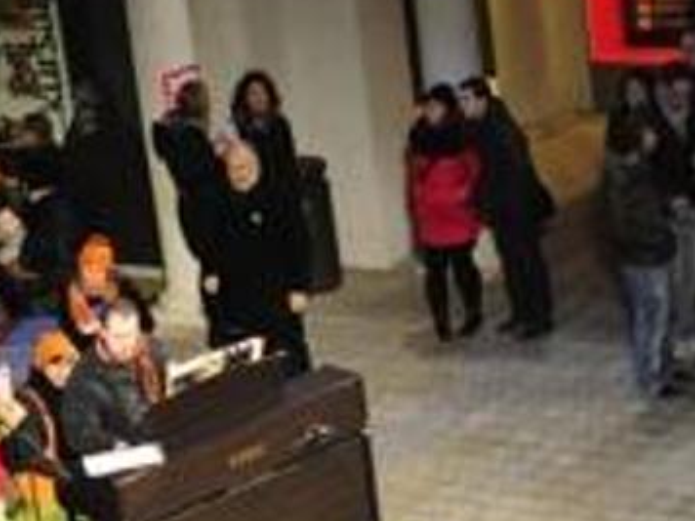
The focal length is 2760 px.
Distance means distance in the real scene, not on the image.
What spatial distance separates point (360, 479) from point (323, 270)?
6405 millimetres

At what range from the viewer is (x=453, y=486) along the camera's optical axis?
48.4 feet

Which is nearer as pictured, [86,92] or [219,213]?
[219,213]

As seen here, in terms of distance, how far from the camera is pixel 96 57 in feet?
59.2

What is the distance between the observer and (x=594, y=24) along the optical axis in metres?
21.8

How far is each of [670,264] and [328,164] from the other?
3962mm

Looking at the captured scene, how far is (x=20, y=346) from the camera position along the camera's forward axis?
13982mm

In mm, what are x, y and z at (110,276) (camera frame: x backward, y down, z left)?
(-12392, 70, 1062)

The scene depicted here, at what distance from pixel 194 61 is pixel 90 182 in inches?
40.6

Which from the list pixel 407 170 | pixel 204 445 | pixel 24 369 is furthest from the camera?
pixel 407 170

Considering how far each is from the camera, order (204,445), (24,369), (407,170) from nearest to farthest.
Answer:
(204,445) → (24,369) → (407,170)

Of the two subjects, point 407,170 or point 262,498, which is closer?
point 262,498

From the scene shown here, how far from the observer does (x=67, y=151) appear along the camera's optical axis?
679 inches

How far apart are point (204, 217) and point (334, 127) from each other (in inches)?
166

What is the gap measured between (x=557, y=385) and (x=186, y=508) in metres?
5.24

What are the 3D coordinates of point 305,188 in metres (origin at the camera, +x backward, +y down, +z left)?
(-17.85, -0.47, 0.27)

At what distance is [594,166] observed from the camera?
67.2ft

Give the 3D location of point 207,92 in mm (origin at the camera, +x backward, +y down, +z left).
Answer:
(-17278, -1049, 872)

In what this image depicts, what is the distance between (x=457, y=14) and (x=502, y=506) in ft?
15.0

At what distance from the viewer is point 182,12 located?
56.3 feet

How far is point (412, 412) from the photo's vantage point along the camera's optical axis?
15.8m

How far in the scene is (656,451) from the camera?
1486cm

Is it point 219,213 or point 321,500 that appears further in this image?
point 219,213
